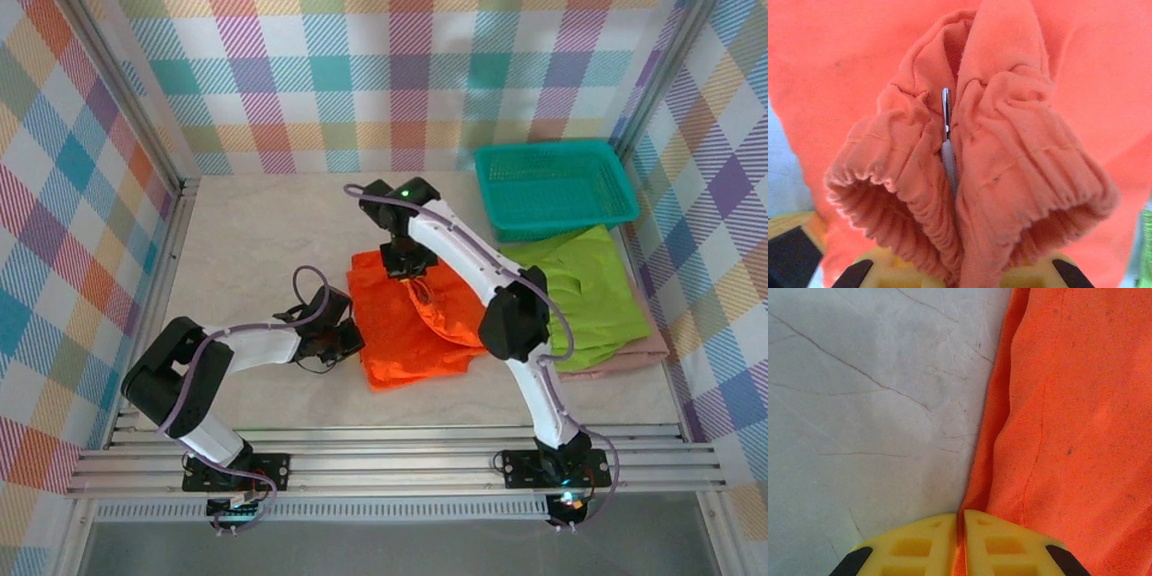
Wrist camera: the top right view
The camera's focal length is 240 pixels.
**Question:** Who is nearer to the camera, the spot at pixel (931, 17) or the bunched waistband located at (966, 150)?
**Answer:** the bunched waistband located at (966, 150)

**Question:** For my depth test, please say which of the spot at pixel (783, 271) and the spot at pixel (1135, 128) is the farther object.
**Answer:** the spot at pixel (1135, 128)

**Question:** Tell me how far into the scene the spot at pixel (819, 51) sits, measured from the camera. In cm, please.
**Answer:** 17.2 centimeters

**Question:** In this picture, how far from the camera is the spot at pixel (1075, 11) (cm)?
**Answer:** 17.5 centimeters

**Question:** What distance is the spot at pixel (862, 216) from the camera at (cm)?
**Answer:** 6.2 centimeters

